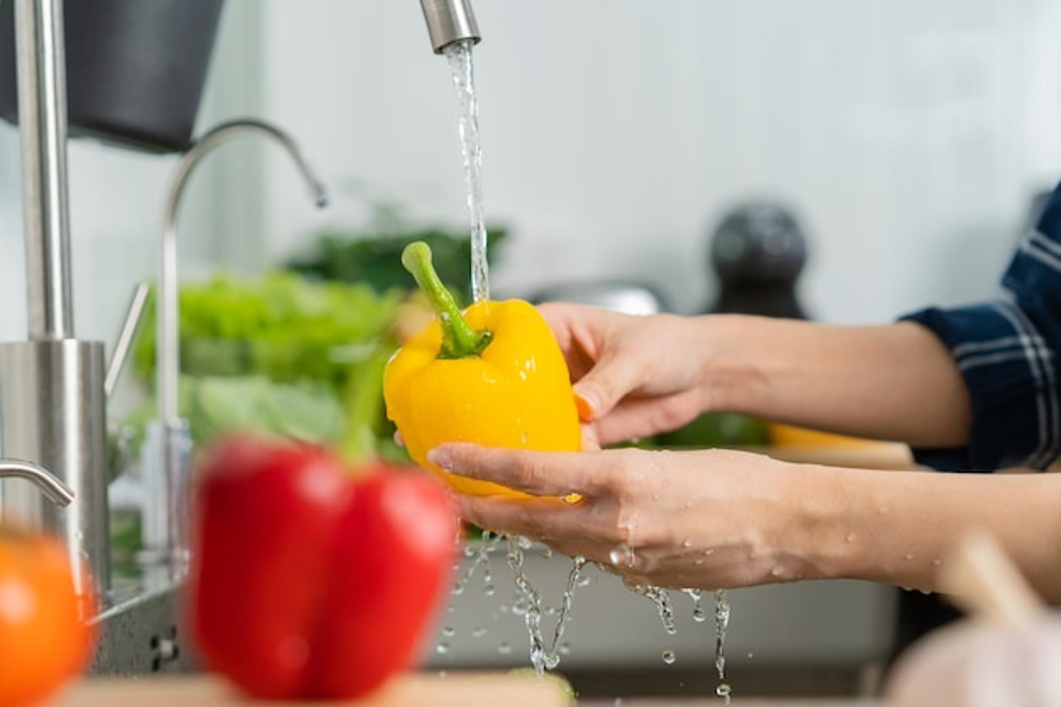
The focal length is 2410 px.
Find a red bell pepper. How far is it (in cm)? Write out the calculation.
Location: (312, 568)
Edges: (194, 545), (444, 592)
Size in the image = √((444 - 194)² + (592 - 545)²) = 254 px
Actual size ≈ 8.1 cm
Depth = focal length · actual size / size in the image = 2410 · 8.1 / 254 = 76.9 cm
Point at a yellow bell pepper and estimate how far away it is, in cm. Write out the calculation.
Location: (478, 380)
Edges: (402, 253), (549, 450)
Size in the image = √((549 - 402)² + (450 - 253)²) = 246 px
Actual size ≈ 11.9 cm
Depth = focal length · actual size / size in the image = 2410 · 11.9 / 246 = 116.6 cm
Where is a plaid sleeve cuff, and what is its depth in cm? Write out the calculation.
Location: (999, 387)
Edges: (982, 304), (1014, 465)
Size in the image = √((1014 - 982)² + (465 - 304)²) = 164 px
Actual size ≈ 9.3 cm
Depth = focal length · actual size / size in the image = 2410 · 9.3 / 164 = 136.7 cm
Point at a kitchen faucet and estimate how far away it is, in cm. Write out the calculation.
Location: (166, 363)
Edges: (149, 556), (231, 122)
Size in the image = √((231 - 149)² + (556 - 122)²) = 442 px
Actual size ≈ 25.5 cm
Depth = focal length · actual size / size in the image = 2410 · 25.5 / 442 = 139.0 cm
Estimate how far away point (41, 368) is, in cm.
113.7
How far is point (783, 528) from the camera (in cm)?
110.3
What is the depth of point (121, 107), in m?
1.260
